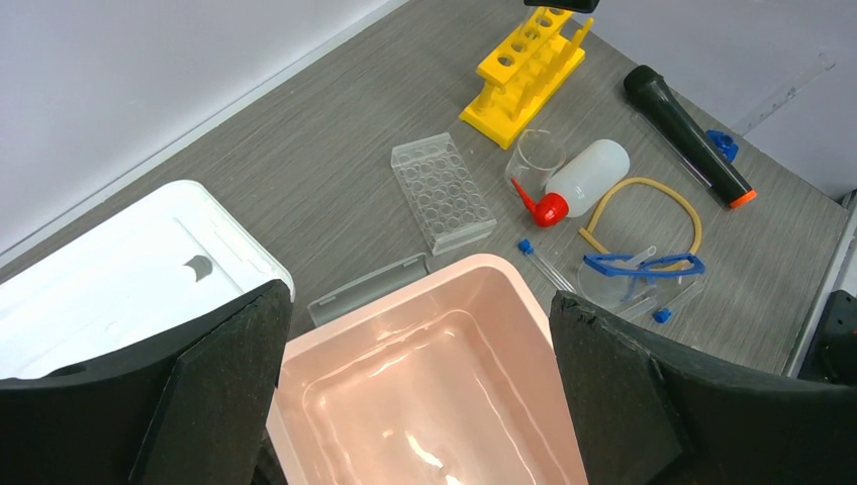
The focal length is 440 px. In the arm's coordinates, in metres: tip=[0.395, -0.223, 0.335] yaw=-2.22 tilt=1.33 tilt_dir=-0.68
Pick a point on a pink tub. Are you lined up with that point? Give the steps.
Pink tub: at (485, 265)
Where the gripper would land, going straight down: (385, 402)
Error right in the image ≈ 0.071 m
Error up in the image ≈ 0.089 m
Image right, in the arm's axes = (cos(yaw), sin(yaw)) = (cos(-2.22), sin(-2.22)) = (-0.605, -0.797)
Image up, in the arm's axes = (-sin(yaw), cos(yaw)) = (0.797, -0.605)
Move = error right · image right + error up · image up = 0.071 · (-0.605, -0.797) + 0.089 · (0.797, -0.605) = (0.028, -0.110) m
New position = tip + move = (0.395, -0.223) + (0.028, -0.110) = (0.423, -0.333) m
Length of the move = √(0.028² + (-0.110)²) = 0.114 m
Lined up (within 0.02 m)? 0.114 ≥ 0.02, so no
